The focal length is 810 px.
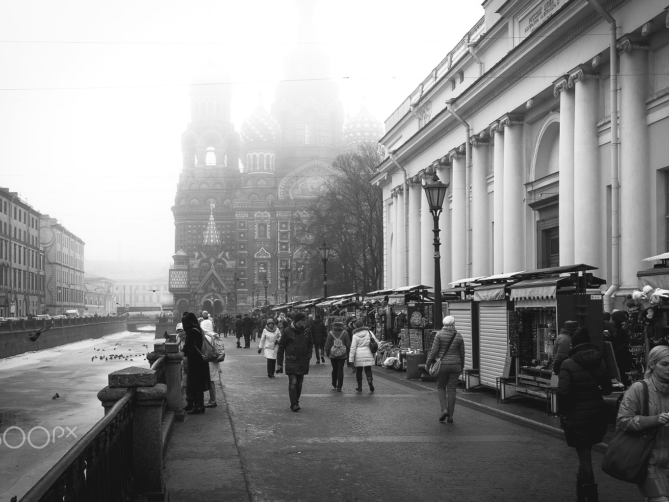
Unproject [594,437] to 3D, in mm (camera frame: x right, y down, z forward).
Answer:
(2360, 1695, 7267)

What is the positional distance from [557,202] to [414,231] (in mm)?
17683

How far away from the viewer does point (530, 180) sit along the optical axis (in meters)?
25.8

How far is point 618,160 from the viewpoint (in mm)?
19094

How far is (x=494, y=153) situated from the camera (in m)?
28.0

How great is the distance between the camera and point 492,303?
1681 centimetres

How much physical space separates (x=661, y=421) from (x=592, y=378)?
172cm

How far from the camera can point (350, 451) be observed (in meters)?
10.2

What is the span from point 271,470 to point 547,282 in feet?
23.6

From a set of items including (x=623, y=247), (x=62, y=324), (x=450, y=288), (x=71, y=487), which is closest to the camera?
(x=71, y=487)

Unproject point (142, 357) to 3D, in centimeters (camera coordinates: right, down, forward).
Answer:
(-1068, 595, 4499)

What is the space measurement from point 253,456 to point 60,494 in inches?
236

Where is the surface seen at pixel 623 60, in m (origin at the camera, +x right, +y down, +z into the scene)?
(6.81, -4.49, 18.87)

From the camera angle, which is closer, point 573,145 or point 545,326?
point 545,326

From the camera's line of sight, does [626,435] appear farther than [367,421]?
No

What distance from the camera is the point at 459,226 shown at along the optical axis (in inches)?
1303

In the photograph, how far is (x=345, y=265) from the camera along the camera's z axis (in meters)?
56.1

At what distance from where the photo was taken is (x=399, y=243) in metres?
43.9

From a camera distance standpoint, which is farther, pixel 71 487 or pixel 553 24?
pixel 553 24

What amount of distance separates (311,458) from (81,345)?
63828 mm

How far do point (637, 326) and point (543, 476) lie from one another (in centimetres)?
470

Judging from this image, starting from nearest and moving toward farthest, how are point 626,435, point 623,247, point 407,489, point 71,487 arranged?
1. point 71,487
2. point 626,435
3. point 407,489
4. point 623,247

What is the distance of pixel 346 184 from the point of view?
5865 cm
